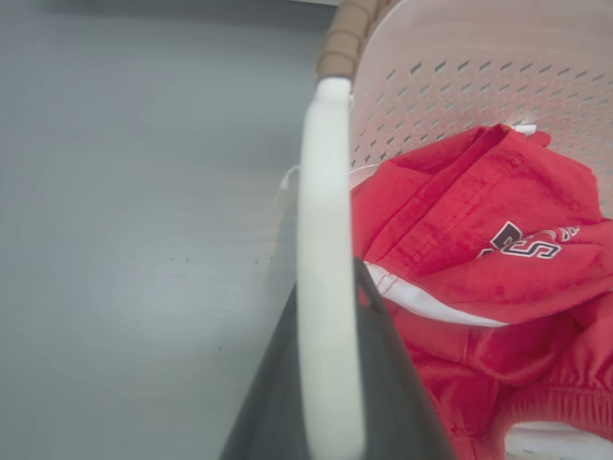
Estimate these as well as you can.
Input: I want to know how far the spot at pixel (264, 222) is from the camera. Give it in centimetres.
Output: 21.5
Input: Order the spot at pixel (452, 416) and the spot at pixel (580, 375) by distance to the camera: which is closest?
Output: spot at pixel (580, 375)
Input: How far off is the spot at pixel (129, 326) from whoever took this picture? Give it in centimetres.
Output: 19.7
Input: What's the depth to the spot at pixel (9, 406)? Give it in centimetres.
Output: 18.4
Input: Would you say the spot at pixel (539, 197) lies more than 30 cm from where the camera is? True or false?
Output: false
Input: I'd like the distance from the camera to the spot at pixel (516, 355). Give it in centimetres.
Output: 14.5
